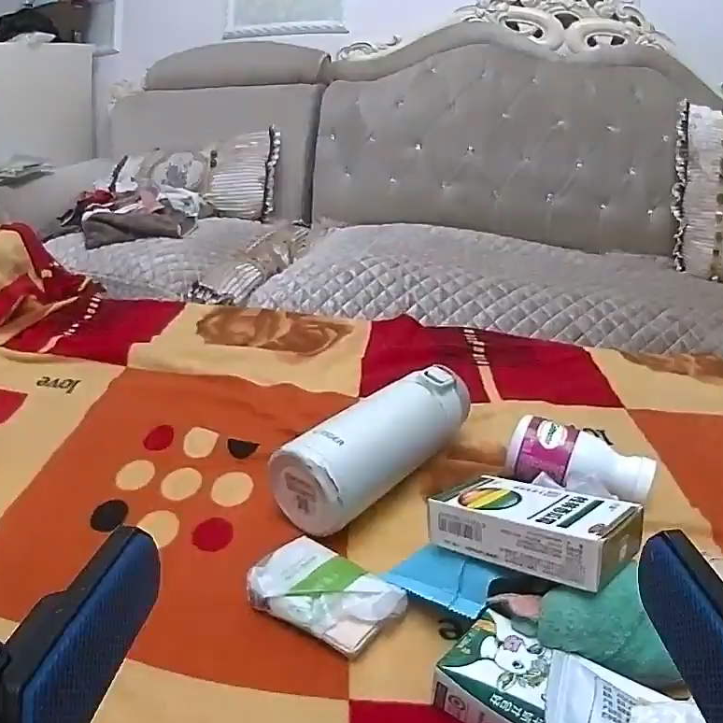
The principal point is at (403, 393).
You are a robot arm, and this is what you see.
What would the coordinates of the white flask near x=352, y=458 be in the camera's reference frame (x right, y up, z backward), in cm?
(-2.9, -4.8, -34.9)
